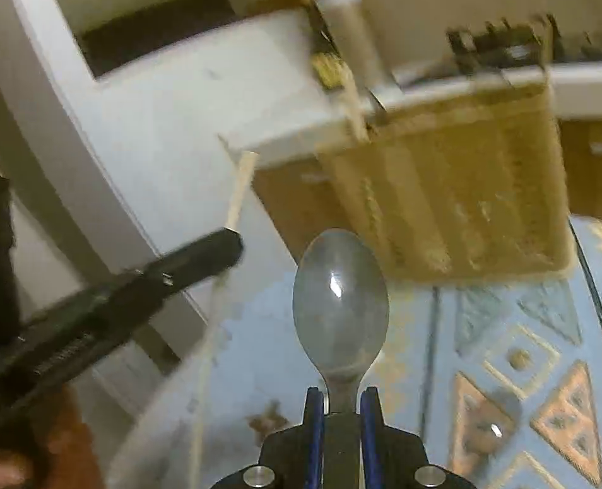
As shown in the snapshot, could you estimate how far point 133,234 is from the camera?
2.136 ft

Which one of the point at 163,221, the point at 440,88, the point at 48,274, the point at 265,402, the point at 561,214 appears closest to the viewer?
the point at 561,214

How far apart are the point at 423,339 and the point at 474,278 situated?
71 mm

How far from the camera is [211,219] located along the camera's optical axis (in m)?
0.737

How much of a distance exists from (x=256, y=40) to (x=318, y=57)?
0.160 meters

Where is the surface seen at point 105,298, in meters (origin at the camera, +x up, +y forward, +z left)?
(-0.017, 0.128, 0.071)

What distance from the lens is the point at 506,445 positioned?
7.10 inches

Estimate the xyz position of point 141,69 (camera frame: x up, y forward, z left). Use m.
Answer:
(0.332, 0.625, 0.297)

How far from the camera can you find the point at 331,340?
124 millimetres

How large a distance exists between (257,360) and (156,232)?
37.9 cm

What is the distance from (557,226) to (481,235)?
0.199 ft

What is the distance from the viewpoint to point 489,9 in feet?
2.566

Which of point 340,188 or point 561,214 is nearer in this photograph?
point 561,214

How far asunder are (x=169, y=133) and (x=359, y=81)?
13.65 inches

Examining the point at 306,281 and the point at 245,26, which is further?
the point at 245,26

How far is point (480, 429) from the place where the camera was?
199mm

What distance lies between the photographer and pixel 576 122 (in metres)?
0.372

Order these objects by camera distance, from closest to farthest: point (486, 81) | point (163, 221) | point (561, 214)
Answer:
1. point (561, 214)
2. point (486, 81)
3. point (163, 221)

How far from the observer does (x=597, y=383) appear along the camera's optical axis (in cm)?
17.6

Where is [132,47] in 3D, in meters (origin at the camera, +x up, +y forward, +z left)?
(0.581, 0.944, 0.490)

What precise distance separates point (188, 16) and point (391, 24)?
2.044ft

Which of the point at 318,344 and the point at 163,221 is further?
the point at 163,221

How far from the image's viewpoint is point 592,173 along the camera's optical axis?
1.299 feet
